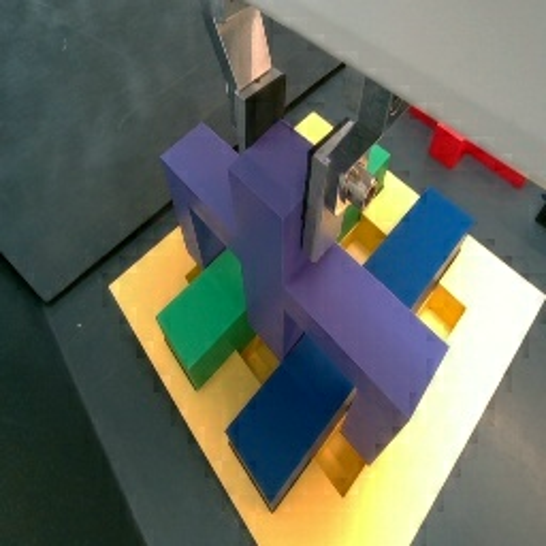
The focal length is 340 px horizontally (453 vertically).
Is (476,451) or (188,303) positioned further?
(476,451)

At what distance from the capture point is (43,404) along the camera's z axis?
0.761 feet

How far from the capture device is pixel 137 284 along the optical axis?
0.256 meters

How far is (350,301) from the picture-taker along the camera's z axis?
14.3cm

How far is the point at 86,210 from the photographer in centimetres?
31.8

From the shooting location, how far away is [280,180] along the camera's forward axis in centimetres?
12.8

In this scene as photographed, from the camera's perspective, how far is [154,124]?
1.124ft

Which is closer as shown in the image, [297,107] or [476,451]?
[476,451]

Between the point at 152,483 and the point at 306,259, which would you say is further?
the point at 152,483

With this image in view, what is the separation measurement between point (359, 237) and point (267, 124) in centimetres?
17.2

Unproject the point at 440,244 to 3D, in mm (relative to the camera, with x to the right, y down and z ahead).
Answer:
(119, -16, 227)

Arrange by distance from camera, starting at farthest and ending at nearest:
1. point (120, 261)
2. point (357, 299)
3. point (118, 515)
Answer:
point (120, 261) → point (118, 515) → point (357, 299)

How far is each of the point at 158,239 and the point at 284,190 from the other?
24.8 cm

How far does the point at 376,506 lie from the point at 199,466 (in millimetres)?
128

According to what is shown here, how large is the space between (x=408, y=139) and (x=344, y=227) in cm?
19.2

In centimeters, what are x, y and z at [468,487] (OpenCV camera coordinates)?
(14.3, 11.3, 23.5)

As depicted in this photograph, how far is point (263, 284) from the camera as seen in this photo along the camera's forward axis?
164mm

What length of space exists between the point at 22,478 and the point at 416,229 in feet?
0.874

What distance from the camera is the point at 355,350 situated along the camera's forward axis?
0.133 meters

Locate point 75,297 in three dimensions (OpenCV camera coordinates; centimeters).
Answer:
(-18.3, 1.6, 31.8)

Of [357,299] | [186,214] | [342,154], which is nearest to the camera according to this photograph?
[342,154]

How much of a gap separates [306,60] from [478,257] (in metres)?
0.284

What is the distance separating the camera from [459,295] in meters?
0.240
